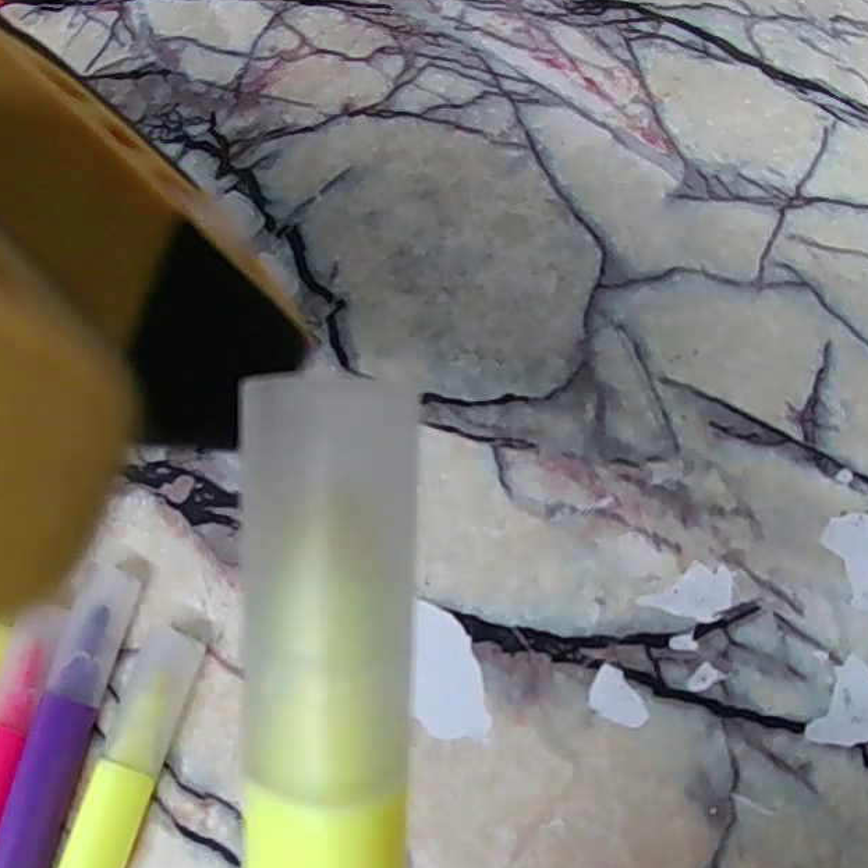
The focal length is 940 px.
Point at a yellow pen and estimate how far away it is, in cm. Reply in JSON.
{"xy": [326, 440], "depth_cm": 7.3}
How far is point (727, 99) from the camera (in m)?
0.25
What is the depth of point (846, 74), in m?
0.24
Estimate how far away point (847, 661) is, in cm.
18.2
